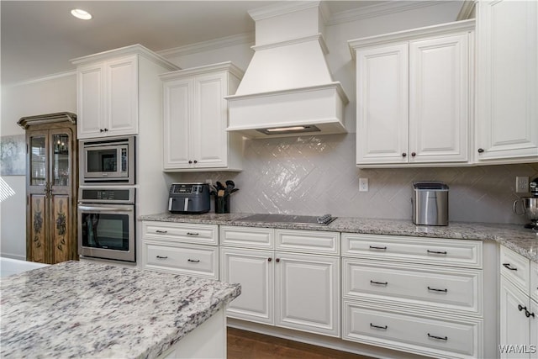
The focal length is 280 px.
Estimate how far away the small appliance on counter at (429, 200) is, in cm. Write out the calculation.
Opposite edges: (430, 181), (430, 226)
Physical span ≈ 32.6 cm
Apparent span = 226 − 181 = 45 px
Depth = focal length × physical span ÷ apparent span = 280 × 32.6 ÷ 45 = 202.8 cm
